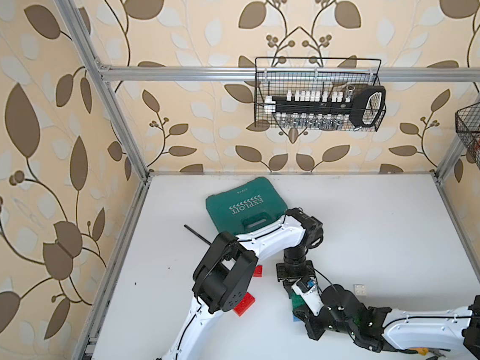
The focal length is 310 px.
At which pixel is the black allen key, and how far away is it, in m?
(192, 231), 1.060 m
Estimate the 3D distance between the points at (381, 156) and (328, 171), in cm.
20.8
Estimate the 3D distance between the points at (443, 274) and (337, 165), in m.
0.534
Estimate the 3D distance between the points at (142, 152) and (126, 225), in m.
0.287
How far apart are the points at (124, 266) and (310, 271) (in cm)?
59.3
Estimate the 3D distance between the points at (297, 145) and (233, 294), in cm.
72.6
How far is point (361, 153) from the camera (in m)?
1.191
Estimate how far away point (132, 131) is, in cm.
112.0
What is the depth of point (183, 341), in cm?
62.3
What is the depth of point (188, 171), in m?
1.261
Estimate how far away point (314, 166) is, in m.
1.243
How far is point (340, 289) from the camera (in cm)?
67.5
